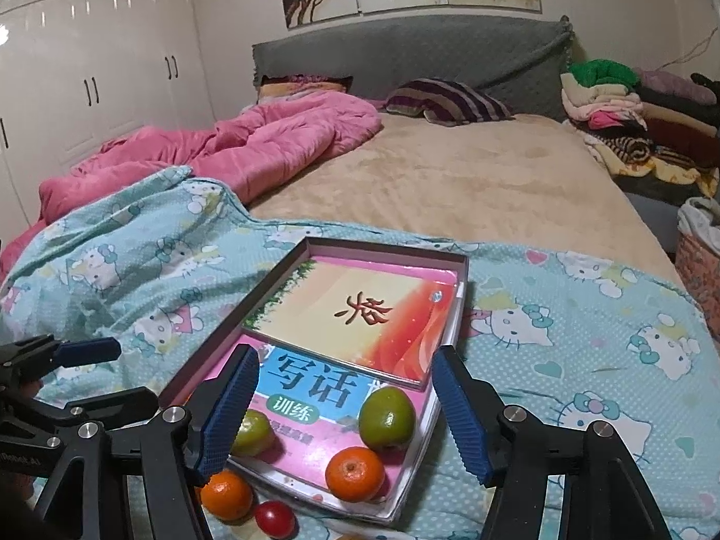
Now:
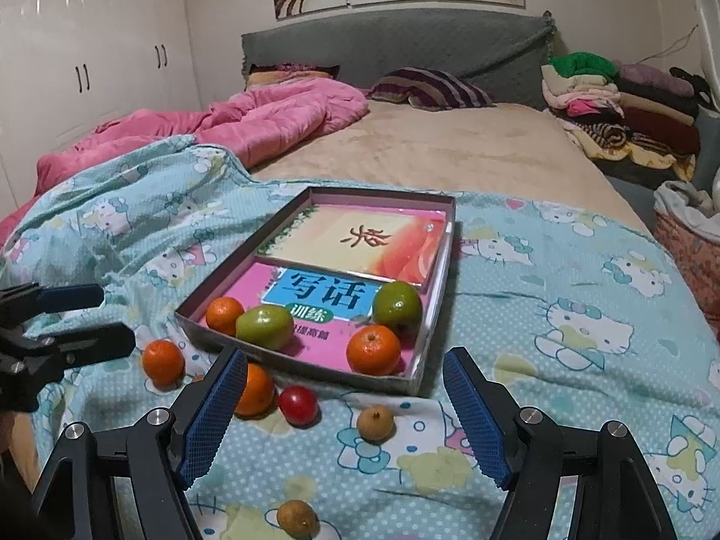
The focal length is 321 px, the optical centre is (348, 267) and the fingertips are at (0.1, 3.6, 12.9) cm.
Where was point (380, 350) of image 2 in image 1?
[361, 479]
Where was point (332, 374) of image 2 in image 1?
[307, 501]
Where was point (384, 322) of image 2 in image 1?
[369, 443]
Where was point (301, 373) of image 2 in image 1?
[278, 490]
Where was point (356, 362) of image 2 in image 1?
[334, 490]
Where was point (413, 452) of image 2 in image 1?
out of view
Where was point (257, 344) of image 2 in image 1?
[236, 453]
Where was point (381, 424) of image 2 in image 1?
out of view
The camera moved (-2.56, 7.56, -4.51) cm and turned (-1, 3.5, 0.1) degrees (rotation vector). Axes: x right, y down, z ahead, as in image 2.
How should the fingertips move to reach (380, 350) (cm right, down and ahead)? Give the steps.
In image 1: (361, 479)
Lens distortion: too large to triangulate
Depth ≈ 21.8 cm
Right of the camera ≈ 2.2 cm
Down from the camera ≈ 5.8 cm
From the fingertips = (right, down, depth) - fingertips = (2.2, 5.8, 21.8) - (0.1, 3.6, 12.9) = (2.1, 2.2, 8.9) cm
Between the fingers? no
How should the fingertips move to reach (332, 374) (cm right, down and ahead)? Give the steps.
In image 1: (307, 501)
Lens distortion: too large to triangulate
Depth ≈ 21.3 cm
Right of the camera ≈ -1.2 cm
Down from the camera ≈ 7.5 cm
From the fingertips = (right, down, depth) - fingertips = (-1.2, 7.5, 21.3) - (0.1, 3.6, 12.9) = (-1.3, 3.9, 8.4) cm
Between the fingers? no
